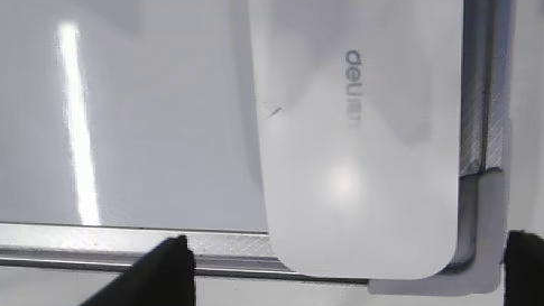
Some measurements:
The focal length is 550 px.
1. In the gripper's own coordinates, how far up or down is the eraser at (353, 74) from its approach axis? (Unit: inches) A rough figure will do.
up 1 inch
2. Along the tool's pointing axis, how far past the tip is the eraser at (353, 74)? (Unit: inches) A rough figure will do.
2 inches
